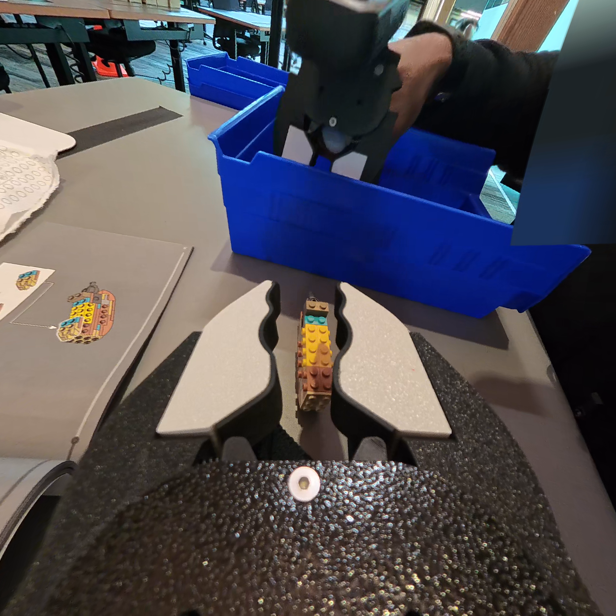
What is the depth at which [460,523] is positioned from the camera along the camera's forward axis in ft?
0.145

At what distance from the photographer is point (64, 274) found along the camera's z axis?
0.198 metres

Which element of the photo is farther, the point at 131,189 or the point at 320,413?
the point at 131,189

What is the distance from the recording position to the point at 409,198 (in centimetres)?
17.6

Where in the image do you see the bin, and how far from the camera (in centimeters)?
(366, 233), 20.6 centimeters

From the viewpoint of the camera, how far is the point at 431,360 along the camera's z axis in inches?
3.20

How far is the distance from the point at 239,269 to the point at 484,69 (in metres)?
0.282

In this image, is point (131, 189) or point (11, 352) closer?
point (11, 352)

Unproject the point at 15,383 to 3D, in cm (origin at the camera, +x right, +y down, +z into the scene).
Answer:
(-16.0, 4.2, 14.1)

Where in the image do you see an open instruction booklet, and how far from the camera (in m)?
[86, 316], 0.178 m

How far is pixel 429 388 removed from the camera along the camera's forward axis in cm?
7.2

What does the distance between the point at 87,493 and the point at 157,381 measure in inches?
1.09

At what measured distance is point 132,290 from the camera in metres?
0.201

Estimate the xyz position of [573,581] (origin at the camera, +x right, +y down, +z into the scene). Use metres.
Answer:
(0.042, 0.044, 0.041)

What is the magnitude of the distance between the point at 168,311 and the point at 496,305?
11.27 inches

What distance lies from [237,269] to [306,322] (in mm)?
103

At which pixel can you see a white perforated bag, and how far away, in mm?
(20,186), 231 mm

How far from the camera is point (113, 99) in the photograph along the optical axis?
442mm

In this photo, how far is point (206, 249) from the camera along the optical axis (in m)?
0.252

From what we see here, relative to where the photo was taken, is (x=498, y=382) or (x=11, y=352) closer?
(x=11, y=352)
